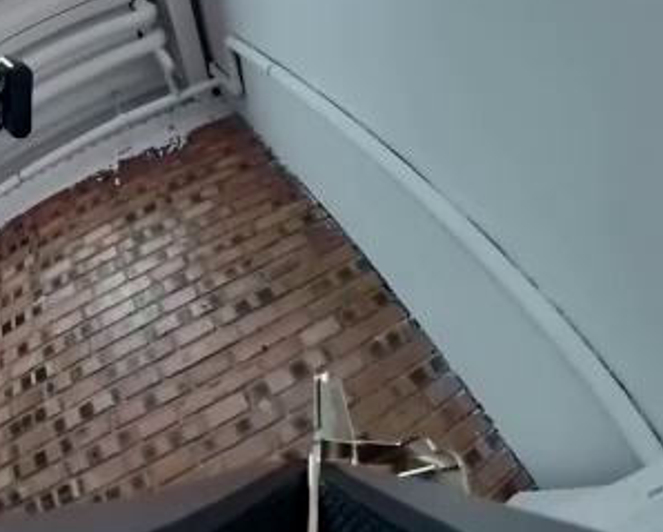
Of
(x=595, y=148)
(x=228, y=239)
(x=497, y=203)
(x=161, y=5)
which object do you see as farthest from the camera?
(x=161, y=5)

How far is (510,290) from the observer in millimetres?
503

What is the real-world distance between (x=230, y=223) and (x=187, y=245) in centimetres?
15.2

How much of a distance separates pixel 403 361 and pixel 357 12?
2.511ft

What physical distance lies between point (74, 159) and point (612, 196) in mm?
1706

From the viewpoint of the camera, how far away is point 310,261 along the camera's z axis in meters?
0.979

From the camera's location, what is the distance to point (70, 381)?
0.742 meters

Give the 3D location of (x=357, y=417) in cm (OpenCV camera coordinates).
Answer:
(6.3, 35.5, 74.2)

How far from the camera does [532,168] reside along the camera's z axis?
0.406 metres

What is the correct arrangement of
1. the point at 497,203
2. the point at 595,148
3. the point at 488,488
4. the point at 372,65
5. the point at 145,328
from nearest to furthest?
the point at 595,148, the point at 497,203, the point at 372,65, the point at 488,488, the point at 145,328

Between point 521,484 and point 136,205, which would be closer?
point 521,484

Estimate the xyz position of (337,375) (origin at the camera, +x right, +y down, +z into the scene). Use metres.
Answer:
(0.015, 0.267, 0.798)

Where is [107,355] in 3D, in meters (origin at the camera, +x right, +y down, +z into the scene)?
(-0.613, 0.236, 0.794)

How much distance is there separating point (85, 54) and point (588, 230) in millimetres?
1695

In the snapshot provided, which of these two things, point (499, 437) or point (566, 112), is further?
point (499, 437)

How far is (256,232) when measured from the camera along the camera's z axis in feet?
3.391

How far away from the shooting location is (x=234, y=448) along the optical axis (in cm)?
68.8

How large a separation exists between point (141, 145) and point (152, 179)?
0.858 ft

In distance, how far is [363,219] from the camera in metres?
0.888

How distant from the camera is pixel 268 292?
3.016ft

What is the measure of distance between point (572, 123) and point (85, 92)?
1854 mm

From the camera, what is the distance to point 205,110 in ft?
4.704

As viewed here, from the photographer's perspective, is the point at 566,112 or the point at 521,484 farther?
the point at 521,484
